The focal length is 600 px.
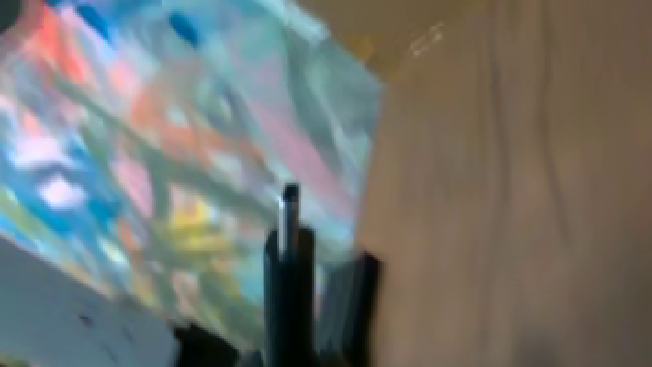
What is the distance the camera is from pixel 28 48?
40.81 inches

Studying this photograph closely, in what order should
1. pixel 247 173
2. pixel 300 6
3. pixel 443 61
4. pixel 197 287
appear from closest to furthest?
pixel 443 61 → pixel 300 6 → pixel 247 173 → pixel 197 287

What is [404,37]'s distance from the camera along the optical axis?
85.1 cm

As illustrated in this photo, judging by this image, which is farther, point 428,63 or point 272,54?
point 272,54

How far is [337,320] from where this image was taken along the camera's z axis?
0.565 metres

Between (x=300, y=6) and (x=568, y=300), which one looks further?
(x=300, y=6)

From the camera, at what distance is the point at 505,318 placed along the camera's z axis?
42.7 centimetres

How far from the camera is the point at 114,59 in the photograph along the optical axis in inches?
39.89

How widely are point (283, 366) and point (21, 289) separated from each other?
1.104 ft

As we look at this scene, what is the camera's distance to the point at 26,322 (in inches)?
14.13

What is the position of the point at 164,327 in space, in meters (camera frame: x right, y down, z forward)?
(-0.118, 0.105, 0.426)

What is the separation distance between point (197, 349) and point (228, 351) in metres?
0.026

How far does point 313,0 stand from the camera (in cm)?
84.0

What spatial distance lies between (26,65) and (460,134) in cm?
84.9

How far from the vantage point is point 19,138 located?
1.250 meters

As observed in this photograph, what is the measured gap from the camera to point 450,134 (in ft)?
2.082

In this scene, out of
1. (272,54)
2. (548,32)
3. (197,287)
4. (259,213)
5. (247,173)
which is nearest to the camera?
(548,32)

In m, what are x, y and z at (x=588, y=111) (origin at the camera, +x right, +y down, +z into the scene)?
(0.203, -0.057, 0.481)

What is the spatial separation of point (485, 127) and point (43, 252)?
142.9 cm

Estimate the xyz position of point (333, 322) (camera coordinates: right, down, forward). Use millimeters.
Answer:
(6, 130, 566)

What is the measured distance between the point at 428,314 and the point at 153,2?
663mm

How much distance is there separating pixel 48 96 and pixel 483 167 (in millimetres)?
905

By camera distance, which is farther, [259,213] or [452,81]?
[259,213]
